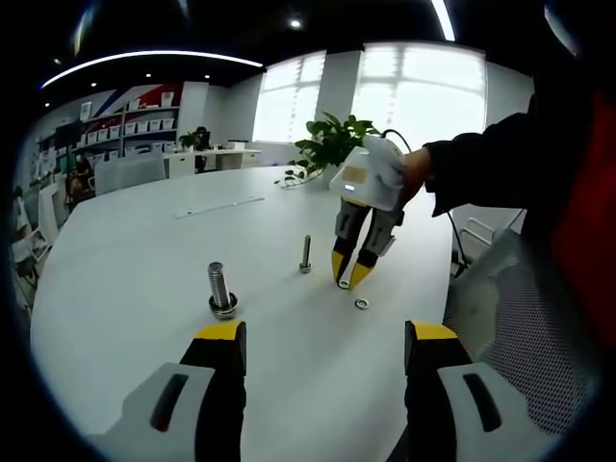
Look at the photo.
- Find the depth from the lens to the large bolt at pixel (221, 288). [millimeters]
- That's 194 millimeters.
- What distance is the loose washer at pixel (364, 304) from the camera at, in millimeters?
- Looks like 266 millimeters.
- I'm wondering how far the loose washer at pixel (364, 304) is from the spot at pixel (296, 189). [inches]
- About 25.9 inches, straight-line.
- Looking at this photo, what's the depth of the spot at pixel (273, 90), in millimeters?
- Depth: 3345 millimeters.
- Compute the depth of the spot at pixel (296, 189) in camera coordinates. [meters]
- The depth is 0.837 meters.
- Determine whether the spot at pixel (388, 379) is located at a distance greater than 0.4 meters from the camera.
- No.
